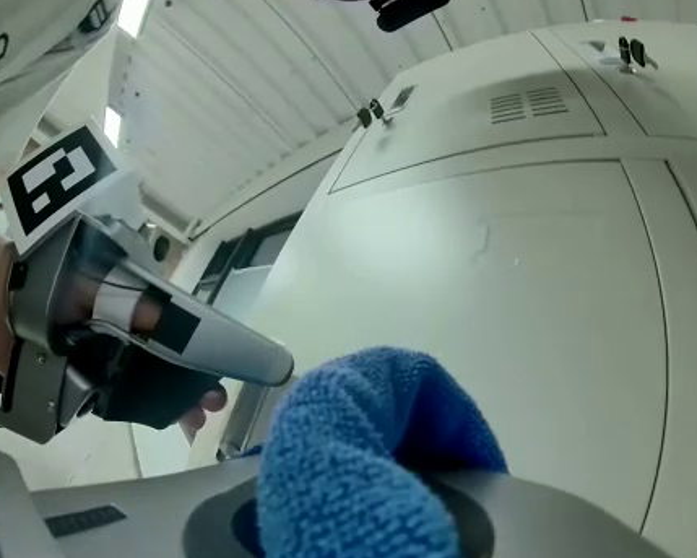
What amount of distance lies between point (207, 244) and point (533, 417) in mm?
4216

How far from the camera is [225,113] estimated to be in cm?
189.8

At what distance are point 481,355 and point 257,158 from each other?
108.04 inches

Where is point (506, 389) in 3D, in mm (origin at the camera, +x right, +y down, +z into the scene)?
(65, 43, 83)

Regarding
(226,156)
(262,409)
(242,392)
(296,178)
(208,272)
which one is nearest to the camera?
(262,409)

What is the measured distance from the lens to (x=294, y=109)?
1.77 meters

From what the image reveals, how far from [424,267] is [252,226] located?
3.20 meters

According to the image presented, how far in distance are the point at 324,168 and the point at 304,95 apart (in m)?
0.57

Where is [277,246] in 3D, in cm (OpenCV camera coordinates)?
(-74.3, -34.9, 252.9)

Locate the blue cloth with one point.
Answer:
(348, 527)

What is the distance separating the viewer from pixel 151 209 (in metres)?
3.34

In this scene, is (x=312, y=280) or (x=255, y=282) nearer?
(x=312, y=280)

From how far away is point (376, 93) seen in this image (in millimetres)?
1500

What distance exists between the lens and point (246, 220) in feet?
9.59

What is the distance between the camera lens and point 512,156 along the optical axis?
0.492 feet

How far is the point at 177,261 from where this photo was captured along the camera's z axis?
3797 mm

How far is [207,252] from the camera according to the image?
3549mm

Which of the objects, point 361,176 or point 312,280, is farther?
point 361,176
